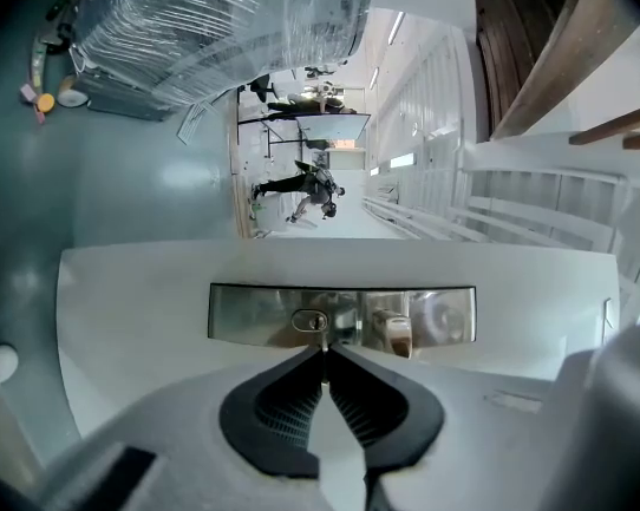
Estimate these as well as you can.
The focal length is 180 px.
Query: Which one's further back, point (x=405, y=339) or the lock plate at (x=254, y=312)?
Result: lock plate at (x=254, y=312)
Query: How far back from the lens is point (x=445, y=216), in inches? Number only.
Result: 70.3
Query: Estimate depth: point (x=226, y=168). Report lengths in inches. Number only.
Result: 65.4
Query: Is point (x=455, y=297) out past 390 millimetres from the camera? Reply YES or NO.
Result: NO
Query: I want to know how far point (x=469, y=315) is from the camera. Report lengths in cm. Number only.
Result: 17.4
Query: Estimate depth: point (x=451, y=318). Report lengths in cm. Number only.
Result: 17.3
